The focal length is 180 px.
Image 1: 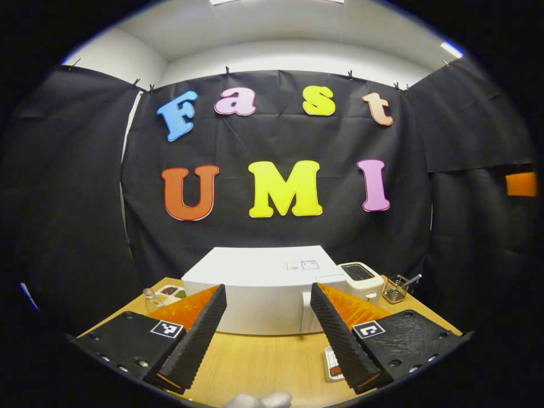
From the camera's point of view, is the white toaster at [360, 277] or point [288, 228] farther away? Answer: Point [288, 228]
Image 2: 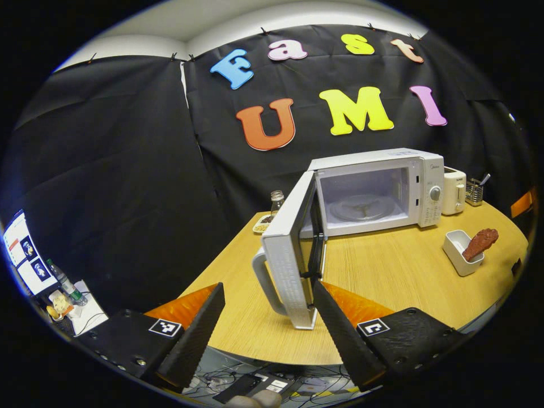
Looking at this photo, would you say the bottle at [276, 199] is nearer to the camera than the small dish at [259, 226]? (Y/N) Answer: Y
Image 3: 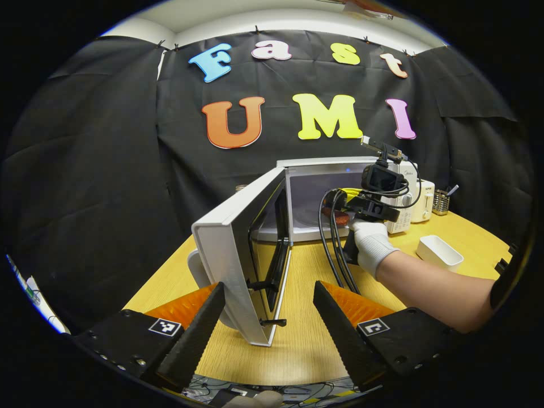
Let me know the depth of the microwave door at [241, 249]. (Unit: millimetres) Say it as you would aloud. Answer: One hundred twenty-three millimetres
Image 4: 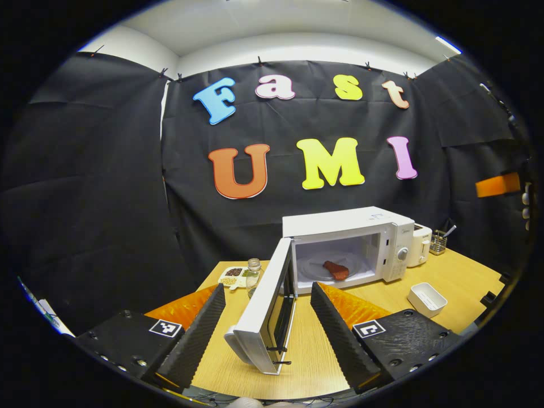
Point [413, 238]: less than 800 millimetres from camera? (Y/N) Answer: Y
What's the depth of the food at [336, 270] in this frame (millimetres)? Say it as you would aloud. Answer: Five hundred sixteen millimetres
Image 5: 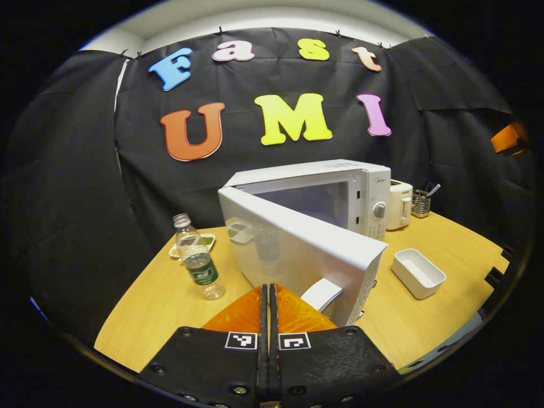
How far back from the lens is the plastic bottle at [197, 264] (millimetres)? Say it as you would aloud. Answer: Three hundred millimetres
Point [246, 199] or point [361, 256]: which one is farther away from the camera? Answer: Point [246, 199]
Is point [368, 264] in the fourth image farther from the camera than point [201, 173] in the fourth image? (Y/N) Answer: N
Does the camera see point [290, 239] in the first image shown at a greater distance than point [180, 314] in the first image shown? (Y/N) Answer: Y
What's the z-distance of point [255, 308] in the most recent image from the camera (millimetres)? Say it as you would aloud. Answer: One hundred millimetres
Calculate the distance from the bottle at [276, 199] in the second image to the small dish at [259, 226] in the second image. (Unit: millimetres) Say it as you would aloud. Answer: Three hundred six millimetres
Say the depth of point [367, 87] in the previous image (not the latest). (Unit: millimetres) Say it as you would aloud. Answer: Seven hundred eighty-one millimetres
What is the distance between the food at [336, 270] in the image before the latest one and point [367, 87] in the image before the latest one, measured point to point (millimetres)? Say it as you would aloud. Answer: One thousand one hundred sixty-one millimetres
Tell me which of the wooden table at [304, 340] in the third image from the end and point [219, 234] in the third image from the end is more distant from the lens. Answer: The wooden table at [304, 340] in the third image from the end
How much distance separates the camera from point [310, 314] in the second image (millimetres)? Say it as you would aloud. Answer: Two hundred sixteen millimetres
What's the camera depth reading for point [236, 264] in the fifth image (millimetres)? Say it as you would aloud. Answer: Four hundred fifty-two millimetres
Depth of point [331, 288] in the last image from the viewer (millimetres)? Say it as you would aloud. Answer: One hundred twenty millimetres
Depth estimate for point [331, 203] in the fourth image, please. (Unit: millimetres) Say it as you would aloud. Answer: Eight hundred fifty-three millimetres
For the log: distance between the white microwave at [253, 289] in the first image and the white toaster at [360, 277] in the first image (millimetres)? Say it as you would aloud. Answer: Three hundred thirty-one millimetres
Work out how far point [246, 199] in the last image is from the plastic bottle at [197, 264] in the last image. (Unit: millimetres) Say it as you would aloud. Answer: One hundred seventy-four millimetres
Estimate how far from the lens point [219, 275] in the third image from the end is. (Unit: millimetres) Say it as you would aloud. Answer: One hundred twenty-three millimetres
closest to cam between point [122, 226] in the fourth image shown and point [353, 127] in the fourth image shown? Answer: Point [122, 226] in the fourth image shown
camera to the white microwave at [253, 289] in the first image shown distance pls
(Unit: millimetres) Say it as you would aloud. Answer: Three hundred thirty-six millimetres
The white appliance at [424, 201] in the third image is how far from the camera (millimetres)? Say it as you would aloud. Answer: Four hundred fifty millimetres
